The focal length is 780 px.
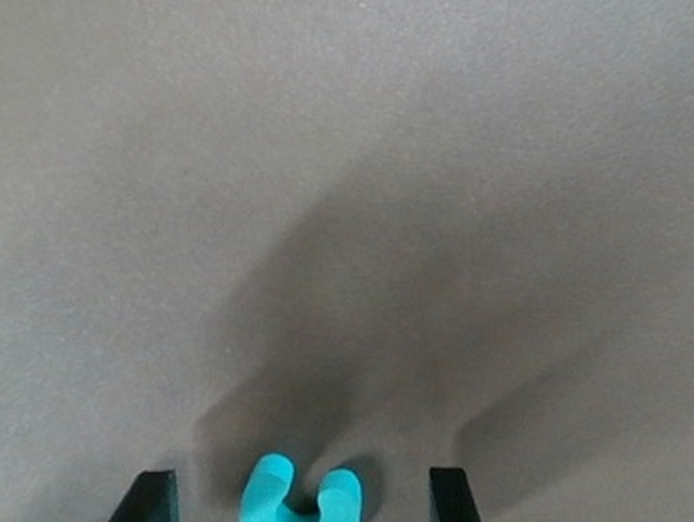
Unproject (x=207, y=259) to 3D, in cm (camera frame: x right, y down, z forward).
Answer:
(-2.8, -0.1, 15.7)

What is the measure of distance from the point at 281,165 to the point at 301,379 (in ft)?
0.146

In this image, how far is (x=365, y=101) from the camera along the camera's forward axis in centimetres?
14.7

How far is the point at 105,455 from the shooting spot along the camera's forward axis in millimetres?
169

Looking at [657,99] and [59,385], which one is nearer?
[657,99]

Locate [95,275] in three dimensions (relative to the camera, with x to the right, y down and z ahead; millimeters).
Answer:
(-52, 3, 159)

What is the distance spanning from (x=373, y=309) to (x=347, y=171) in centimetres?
2.8

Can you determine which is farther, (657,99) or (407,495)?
(407,495)

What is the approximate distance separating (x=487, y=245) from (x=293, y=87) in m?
0.049

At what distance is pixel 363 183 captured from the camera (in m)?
0.151

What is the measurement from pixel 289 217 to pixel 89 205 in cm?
4.1

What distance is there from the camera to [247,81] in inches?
5.82

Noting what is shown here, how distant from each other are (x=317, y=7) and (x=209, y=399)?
0.083 metres

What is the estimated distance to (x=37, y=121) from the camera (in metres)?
0.153

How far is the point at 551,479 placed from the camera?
16.3 centimetres

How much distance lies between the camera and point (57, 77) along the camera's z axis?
0.150 metres

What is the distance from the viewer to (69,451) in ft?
0.555

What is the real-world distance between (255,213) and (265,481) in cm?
5.5

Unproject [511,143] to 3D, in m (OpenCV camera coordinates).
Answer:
(0.031, -0.023, 0.147)

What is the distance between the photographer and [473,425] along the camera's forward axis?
0.161 m

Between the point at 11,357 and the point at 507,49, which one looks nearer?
the point at 507,49
